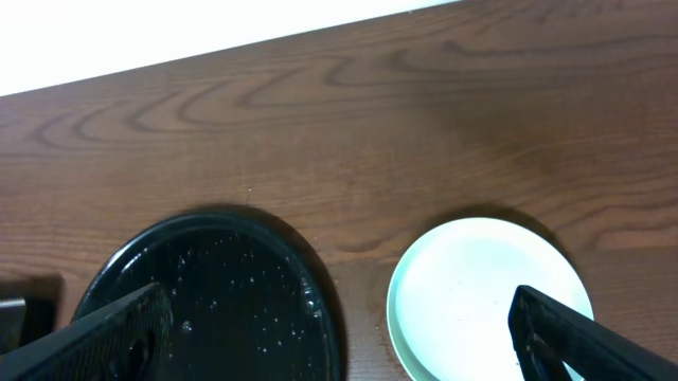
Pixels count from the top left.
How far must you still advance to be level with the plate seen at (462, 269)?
22.0cm.
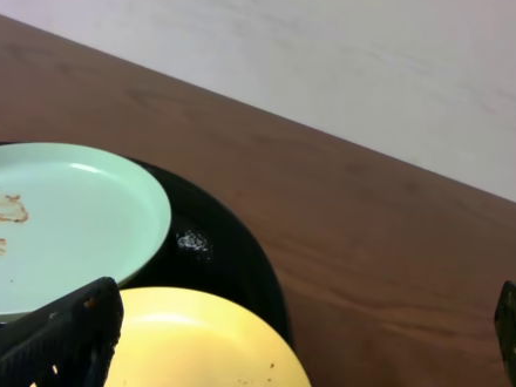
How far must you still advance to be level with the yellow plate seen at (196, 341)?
10.5cm.
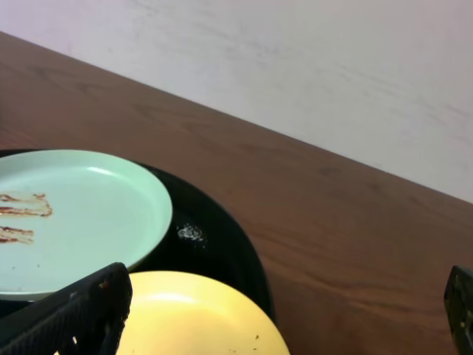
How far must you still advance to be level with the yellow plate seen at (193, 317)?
10.5cm.
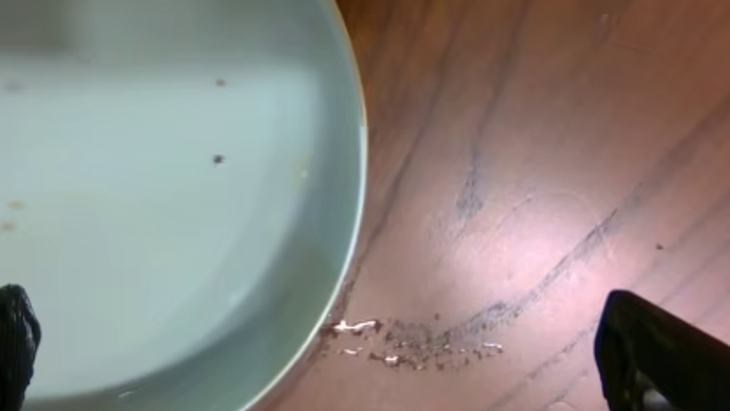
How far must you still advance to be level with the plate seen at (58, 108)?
7.0cm.
